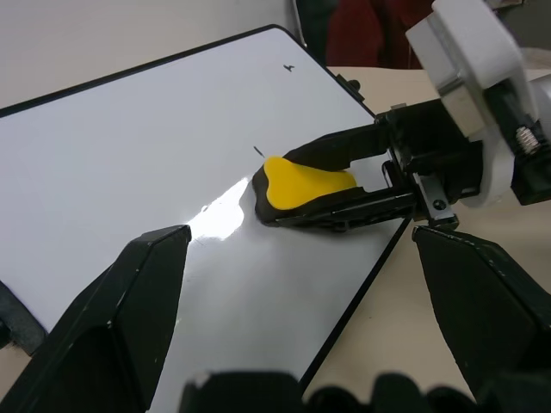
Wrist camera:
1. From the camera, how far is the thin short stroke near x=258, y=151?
about 22.5 cm
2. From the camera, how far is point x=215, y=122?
about 22.1 cm
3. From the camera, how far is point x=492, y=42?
about 11.3 cm
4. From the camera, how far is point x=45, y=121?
about 17.2 cm
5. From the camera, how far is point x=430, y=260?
about 9.8 cm
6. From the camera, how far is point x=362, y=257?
about 21.6 cm
